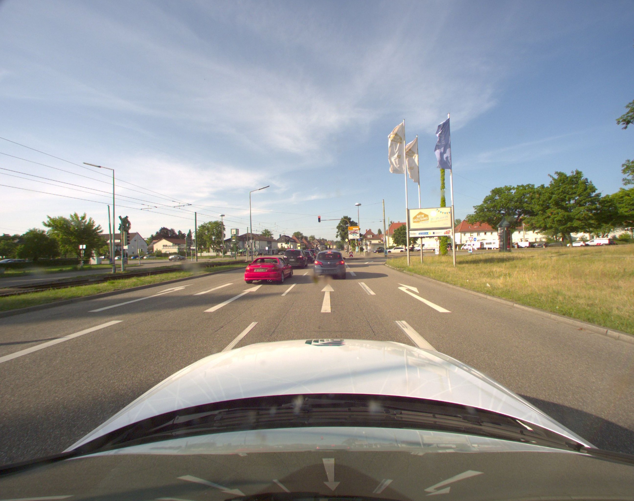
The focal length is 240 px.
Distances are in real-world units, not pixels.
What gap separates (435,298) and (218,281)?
9.84 m

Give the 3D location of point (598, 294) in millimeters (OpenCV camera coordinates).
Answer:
(8255, 1325, 7074)

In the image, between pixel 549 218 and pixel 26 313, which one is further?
pixel 549 218

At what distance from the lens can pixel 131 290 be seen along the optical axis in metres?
9.34

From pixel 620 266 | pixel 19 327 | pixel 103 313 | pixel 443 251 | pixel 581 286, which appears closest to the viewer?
pixel 19 327

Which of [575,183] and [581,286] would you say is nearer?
[581,286]

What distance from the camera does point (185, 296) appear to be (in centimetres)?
789

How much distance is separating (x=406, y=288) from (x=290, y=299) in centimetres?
461

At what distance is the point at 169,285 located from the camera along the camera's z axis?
1063cm

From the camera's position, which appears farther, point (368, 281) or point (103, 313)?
point (368, 281)

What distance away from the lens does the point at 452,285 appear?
9.26 meters

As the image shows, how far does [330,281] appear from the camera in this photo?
36.7 ft

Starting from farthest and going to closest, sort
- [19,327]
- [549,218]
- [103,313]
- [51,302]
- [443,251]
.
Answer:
1. [549,218]
2. [443,251]
3. [51,302]
4. [103,313]
5. [19,327]

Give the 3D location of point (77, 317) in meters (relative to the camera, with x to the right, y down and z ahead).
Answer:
(-5.66, 1.58, 5.51)

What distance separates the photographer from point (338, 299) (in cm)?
724

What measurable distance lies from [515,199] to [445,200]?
87.9 feet

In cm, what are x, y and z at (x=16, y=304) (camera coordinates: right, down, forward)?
(-834, 148, 648)

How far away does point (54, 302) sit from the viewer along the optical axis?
678 cm

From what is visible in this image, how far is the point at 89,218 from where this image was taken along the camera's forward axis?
49814 millimetres

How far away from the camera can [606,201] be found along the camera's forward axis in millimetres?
31519

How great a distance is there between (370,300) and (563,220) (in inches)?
1671

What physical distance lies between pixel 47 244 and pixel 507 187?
88.7 metres

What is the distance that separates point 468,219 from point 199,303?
65539mm
